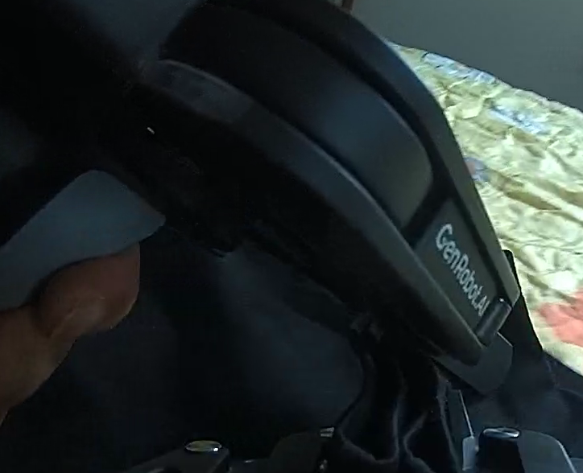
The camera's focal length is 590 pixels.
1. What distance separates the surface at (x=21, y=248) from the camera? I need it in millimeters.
Looks like 95 millimeters.
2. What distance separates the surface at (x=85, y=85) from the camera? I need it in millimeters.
Looks like 79 millimeters.
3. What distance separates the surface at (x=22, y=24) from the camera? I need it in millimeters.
Looks like 72 millimeters.
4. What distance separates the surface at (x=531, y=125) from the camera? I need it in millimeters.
Looks like 557 millimeters.
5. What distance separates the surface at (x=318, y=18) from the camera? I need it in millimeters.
Looks like 69 millimeters.
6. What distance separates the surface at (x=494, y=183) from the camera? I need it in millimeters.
Looks like 399 millimeters.
